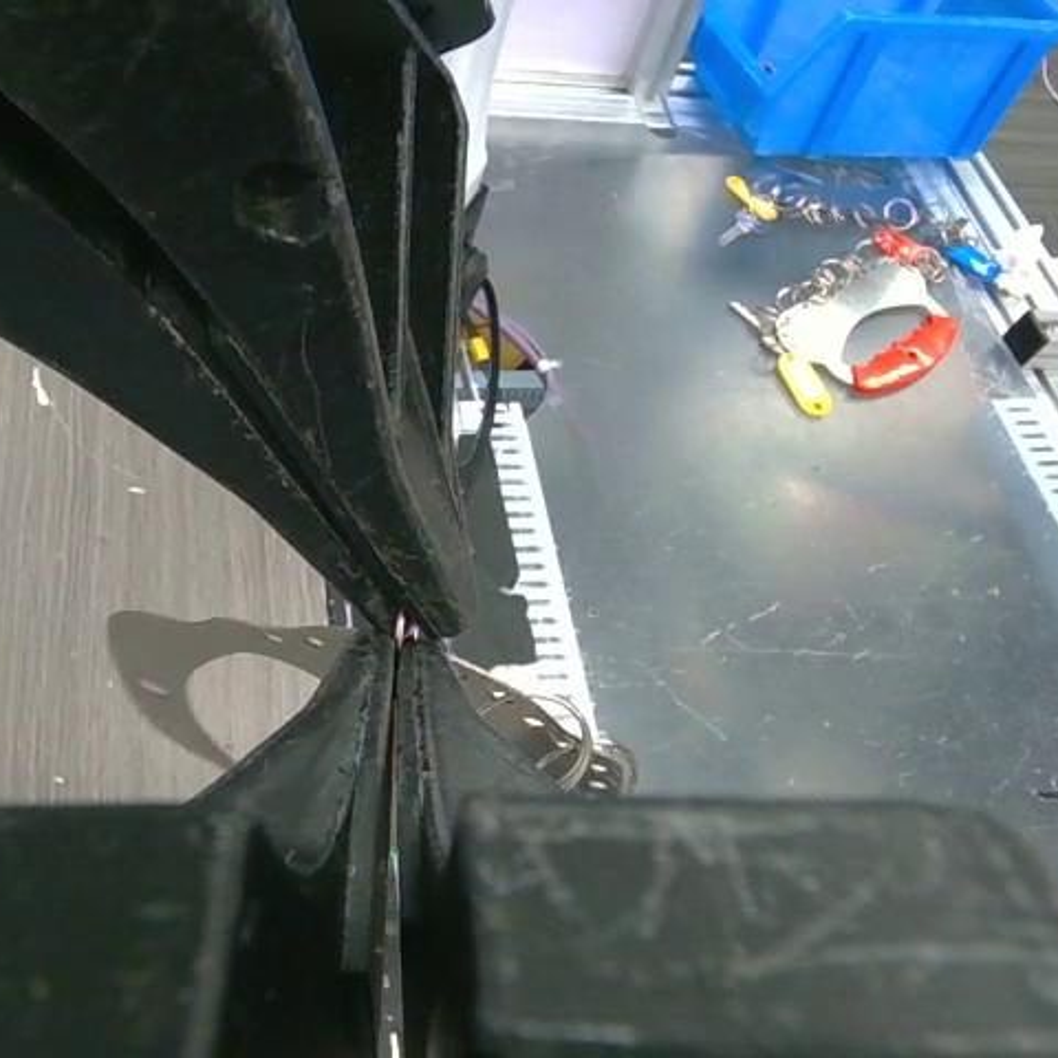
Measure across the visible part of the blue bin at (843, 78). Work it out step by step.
True size ~ 24.1 cm
Edges: (699, 79), (1026, 79)
Size in the image = 1026 - 699 = 327 px
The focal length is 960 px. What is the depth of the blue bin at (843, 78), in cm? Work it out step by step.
Distance from the camera = focal length * true size / size in the image = 960 * 24.1 / 327 = 70.8 cm
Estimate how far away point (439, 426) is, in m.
0.145
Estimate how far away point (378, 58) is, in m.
0.110
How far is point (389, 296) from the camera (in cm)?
11.8
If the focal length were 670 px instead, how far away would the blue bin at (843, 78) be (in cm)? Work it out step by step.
Distance from the camera = focal length * true size / size in the image = 670 * 24.1 / 327 = 49.4 cm
